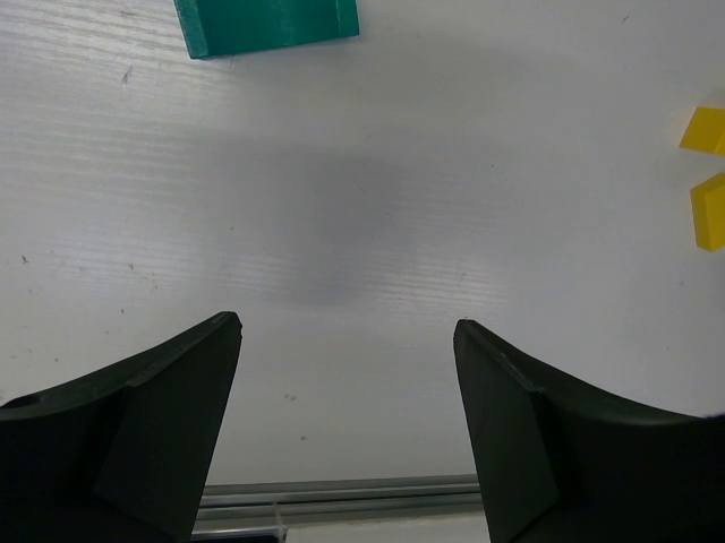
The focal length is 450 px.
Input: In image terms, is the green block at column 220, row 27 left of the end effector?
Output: Yes.
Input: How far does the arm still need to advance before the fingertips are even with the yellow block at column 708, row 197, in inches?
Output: 5.8 in.
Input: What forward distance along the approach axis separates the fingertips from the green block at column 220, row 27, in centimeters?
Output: 11.9 cm.
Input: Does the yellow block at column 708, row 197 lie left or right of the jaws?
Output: Right.
